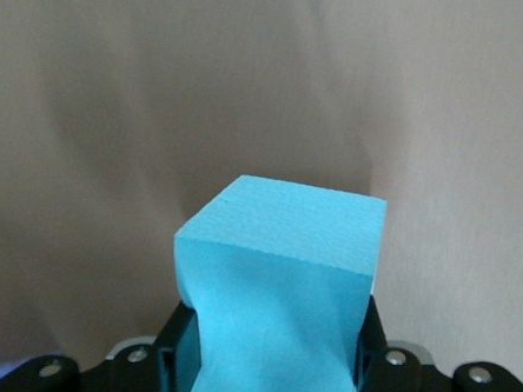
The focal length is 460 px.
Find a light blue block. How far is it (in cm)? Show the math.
Position in the image: (276, 259)
Endpoints: (180, 288), (363, 320)
Size in pixels = √((363 − 180)² + (320 − 288)²) = 186 px
Real size ≈ 5.4 cm
Depth = focal length × real size / size in pixels = 460 × 5.4 / 186 = 13.4 cm
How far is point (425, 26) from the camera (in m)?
0.177
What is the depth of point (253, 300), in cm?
13.0
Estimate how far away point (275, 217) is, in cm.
14.8
